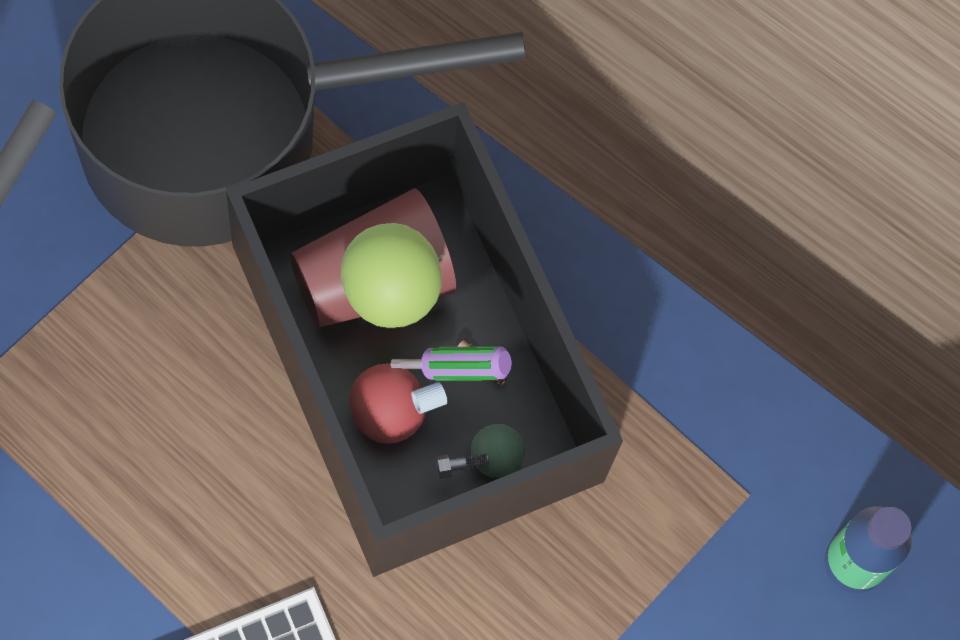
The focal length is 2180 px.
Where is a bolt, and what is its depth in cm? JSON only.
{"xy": [458, 464], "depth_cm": 169.1}
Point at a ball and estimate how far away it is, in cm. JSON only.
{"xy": [499, 450], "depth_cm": 170.0}
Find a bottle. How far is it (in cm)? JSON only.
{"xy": [868, 548], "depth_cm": 164.1}
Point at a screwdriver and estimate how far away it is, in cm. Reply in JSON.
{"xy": [461, 363], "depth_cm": 165.4}
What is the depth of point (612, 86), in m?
1.938
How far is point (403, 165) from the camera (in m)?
1.759
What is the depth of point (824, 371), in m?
2.117
